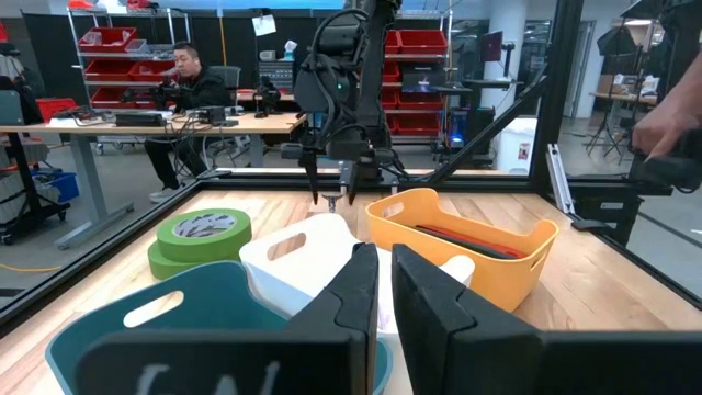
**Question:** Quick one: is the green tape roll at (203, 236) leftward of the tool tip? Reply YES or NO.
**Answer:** YES

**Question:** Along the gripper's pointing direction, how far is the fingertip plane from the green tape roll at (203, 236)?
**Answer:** 0.309m

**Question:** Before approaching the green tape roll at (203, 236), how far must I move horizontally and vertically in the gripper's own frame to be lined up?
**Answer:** left: 0.202m; down: 0.140m

